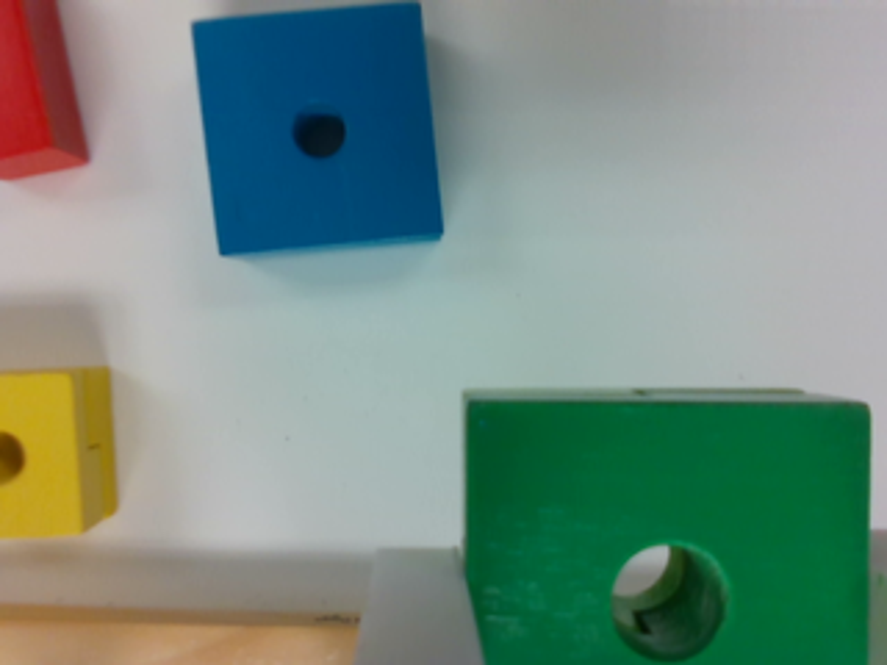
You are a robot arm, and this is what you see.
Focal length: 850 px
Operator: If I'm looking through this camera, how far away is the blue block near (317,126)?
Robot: approx. 27.1cm
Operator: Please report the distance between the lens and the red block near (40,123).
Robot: approx. 26.1cm
